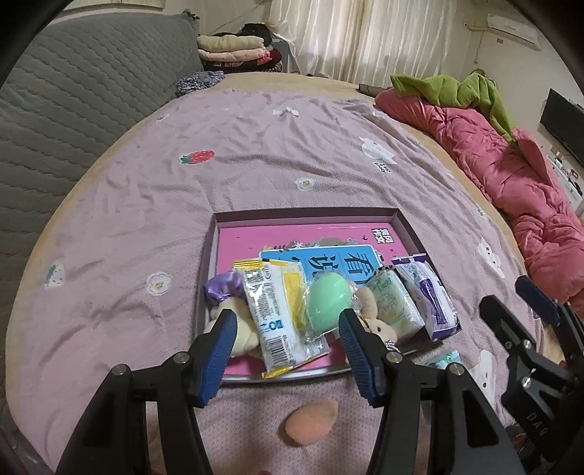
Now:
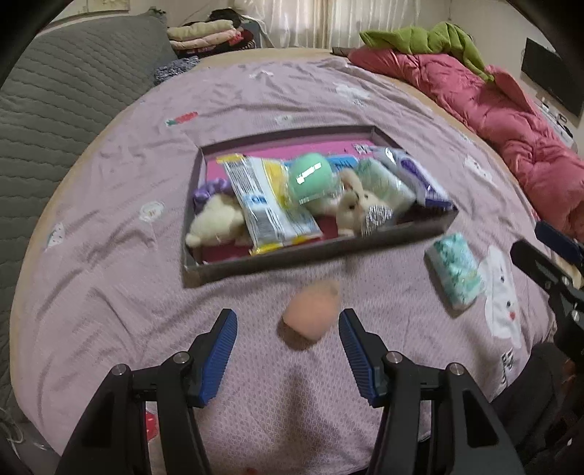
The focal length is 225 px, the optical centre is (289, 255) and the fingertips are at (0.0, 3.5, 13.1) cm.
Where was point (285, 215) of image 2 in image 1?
[299, 337]
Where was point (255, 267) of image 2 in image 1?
[264, 382]
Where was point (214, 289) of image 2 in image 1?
[225, 395]
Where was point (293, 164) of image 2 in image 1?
[315, 288]
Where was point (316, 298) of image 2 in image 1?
[316, 421]
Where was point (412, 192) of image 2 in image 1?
[423, 319]
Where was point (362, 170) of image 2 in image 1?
[380, 287]
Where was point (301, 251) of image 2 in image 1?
[308, 375]
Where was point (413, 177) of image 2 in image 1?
[427, 302]
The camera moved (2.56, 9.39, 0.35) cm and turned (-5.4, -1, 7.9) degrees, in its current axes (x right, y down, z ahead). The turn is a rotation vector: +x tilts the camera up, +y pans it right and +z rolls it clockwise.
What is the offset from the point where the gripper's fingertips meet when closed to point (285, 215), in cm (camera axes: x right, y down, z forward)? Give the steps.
Match in image 1: (299, 337)
Lens distortion: small
Corrected for the turn = (299, 337) rotated by (5.4, 1, -7.9) degrees = (312, 312)
Shift in y = 312 − 215 = 97 px
Pixels from centre = 312 − 255 = 57 px
Depth = (focal length × move down − pixels from centre × move ahead) / shift = (225 × 9.39 − 57 × 0.35) / 97 = (2112.75 − 19.95) / 97 = 2092.8 / 97 = 21.6 cm
Right of the camera = (x − centre x) × depth / focal length = (285 − 289) × 21.6 / 225 = -0.4 cm
Down from the camera = (y − centre y) × depth / focal length = (215 − 255) × 21.6 / 225 = -3.8 cm
Offset = (right, down, depth) − fingertips = (-0.4, -3.8, 21.6) − (0.0, 3.5, 13.1) = (-0.4, -7.3, 8.5) cm
If I closed now, would that point be between the fingertips? no
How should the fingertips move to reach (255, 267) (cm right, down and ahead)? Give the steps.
Match in image 1: (264, 382)
Lens distortion: too large to triangulate
Depth by eye ≈ 19.5 cm
Right of the camera = (x − centre x) × depth / focal length = (255 − 289) × 19.5 / 225 = -2.9 cm
Down from the camera = (y − centre y) × depth / focal length = (267 − 255) × 19.5 / 225 = 1.0 cm
Offset = (right, down, depth) − fingertips = (-2.9, 1.0, 19.5) − (0.0, 3.5, 13.1) = (-2.9, -2.5, 6.4) cm
If I closed now, would that point be between the fingertips? no
